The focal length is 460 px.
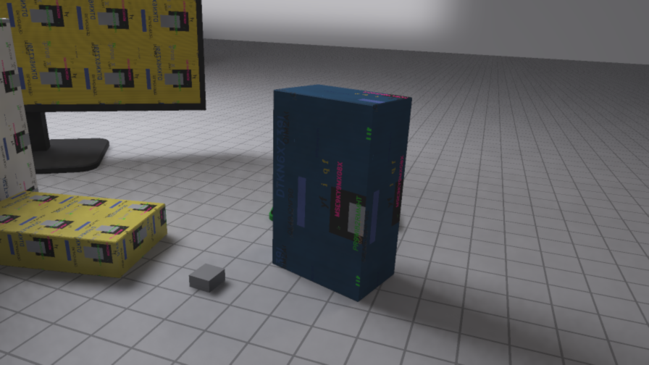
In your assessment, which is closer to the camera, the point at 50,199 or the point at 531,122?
the point at 50,199

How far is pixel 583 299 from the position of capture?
1.291ft

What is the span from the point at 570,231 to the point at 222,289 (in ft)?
1.303

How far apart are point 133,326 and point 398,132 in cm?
24.6

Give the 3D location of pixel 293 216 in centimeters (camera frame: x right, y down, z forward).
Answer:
(-2.7, 2.9, 39.6)

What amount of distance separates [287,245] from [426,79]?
180.3 centimetres

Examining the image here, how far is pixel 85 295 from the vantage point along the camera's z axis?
1.210 feet

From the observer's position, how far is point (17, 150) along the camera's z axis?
1.646 ft

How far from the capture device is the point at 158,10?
687 mm

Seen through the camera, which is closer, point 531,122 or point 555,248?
point 555,248

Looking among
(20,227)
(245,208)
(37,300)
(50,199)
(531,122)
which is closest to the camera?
(37,300)

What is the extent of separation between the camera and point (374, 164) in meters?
0.343

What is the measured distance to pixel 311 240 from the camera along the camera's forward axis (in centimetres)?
39.0

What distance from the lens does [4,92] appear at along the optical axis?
0.478 meters

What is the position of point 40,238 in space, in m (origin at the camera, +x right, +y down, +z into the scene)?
(-0.241, 0.048, 0.391)

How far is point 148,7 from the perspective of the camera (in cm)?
68.2

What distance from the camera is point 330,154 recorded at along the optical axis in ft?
1.167

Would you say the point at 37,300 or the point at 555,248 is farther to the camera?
the point at 555,248

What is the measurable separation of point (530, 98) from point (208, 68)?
4.496ft

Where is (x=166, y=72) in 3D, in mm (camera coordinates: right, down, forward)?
(-247, -171, 718)

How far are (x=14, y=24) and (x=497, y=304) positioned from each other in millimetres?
708

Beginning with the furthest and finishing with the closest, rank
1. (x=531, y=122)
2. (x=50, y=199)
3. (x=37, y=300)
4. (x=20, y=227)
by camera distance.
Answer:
(x=531, y=122) → (x=50, y=199) → (x=20, y=227) → (x=37, y=300)

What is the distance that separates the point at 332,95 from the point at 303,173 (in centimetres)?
6.8
